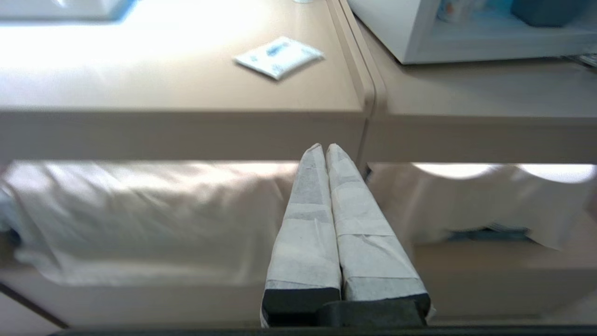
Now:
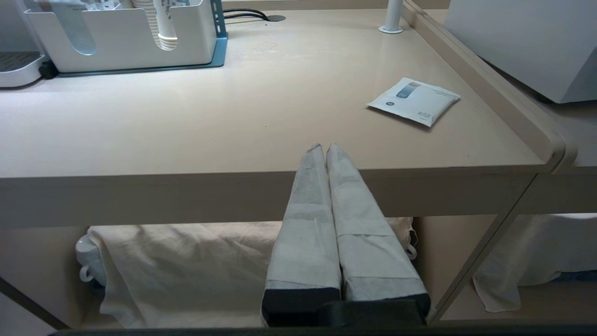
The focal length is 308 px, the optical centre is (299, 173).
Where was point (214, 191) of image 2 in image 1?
[70, 129]
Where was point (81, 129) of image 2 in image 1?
out of view
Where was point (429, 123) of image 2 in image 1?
[277, 75]
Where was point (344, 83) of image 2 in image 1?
[226, 42]
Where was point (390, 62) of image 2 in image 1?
[281, 26]
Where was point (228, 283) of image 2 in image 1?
[141, 234]
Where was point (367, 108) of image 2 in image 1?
[233, 61]
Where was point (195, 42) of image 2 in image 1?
out of view
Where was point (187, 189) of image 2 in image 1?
[44, 126]
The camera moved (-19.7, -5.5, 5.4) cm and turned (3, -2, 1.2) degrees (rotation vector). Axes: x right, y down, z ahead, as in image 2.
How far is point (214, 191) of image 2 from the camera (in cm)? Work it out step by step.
In image 1: (70, 129)
Lens distortion: small
With the camera's turn undone = (70, 129) rotated by (-3, 2, -1.2) degrees = (87, 151)
Parallax in x = 87 − 214 = -127 px
Pixels from centre = 87 − 299 = -212 px
Depth = (focal length × move right − pixels from centre × move ahead) ÷ parallax = (308 × (-19.7) − (-212) × 5.4) ÷ (-127) = (-6067.6 − (-1144.8)) ÷ (-127) = -4922.8 ÷ (-127) = 38.8 cm
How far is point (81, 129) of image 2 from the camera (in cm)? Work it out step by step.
In image 1: out of view, so can't triangulate
Estimated depth ≈ 43.3 cm
